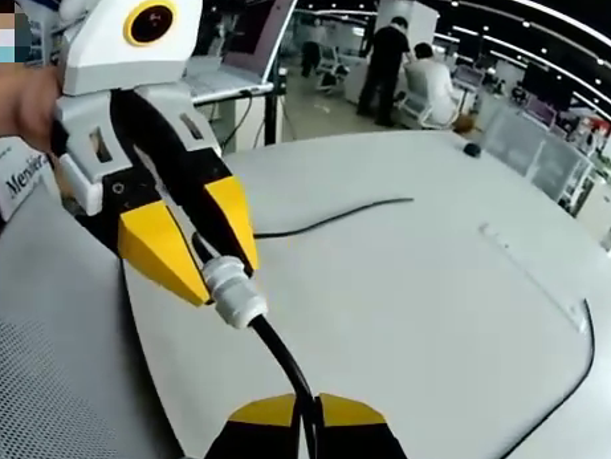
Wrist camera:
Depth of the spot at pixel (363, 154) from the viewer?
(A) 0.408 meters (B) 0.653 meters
B
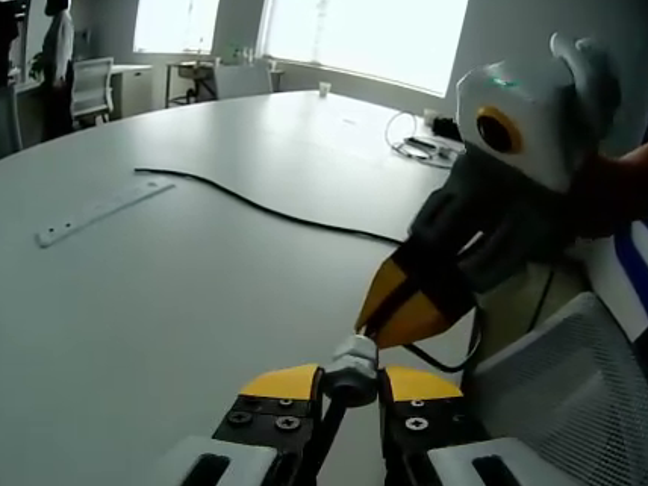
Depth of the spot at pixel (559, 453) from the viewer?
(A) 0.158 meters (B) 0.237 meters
A
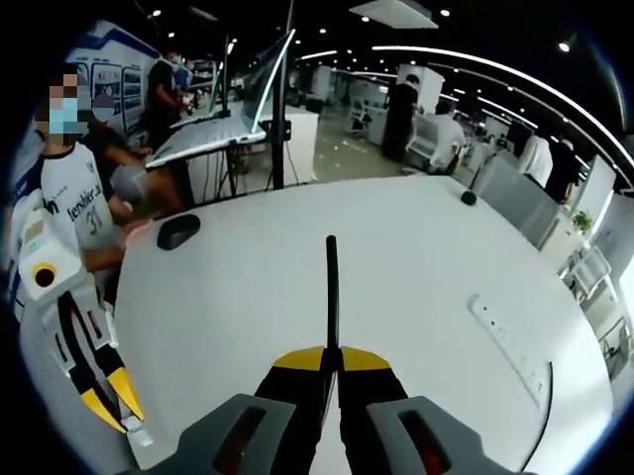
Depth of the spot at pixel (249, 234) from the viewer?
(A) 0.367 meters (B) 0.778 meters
A
